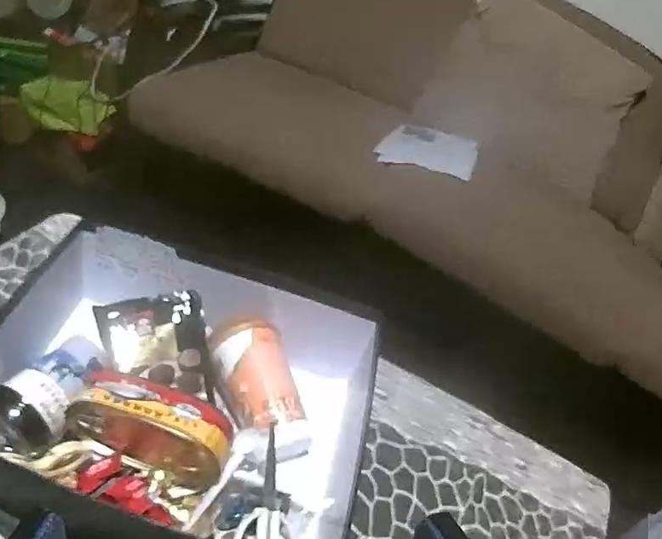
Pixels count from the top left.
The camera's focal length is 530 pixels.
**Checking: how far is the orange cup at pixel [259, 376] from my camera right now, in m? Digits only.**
0.48

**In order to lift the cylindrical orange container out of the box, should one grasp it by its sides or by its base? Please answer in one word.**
Sides

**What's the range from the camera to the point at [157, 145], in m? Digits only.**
1.19

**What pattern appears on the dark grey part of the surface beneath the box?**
It bears a pattern of irregular, pebble-like shapes separated by contrasting lines.

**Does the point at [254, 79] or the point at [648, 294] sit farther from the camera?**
point at [254, 79]

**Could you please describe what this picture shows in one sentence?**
The picture shows an open box holding an assortment of packaged goods and small items, with a brown sofa bearing some white paper behind it and clutter in the upper left.

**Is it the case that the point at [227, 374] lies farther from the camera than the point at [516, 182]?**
Nope

